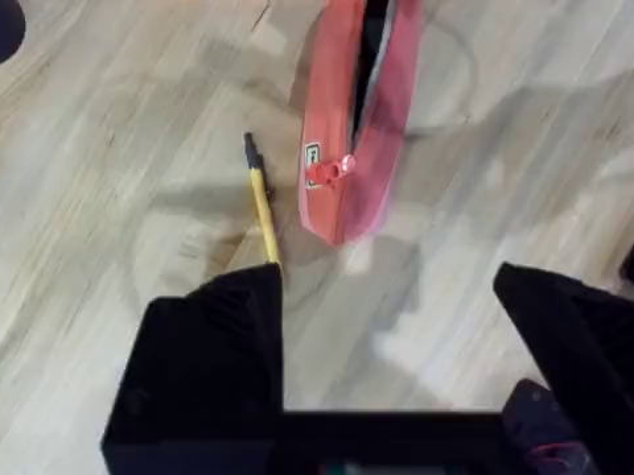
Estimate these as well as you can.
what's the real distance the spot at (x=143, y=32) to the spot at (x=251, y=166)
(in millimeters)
156 mm
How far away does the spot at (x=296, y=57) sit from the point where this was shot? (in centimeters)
43.9 cm
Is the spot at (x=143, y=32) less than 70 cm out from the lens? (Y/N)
Y
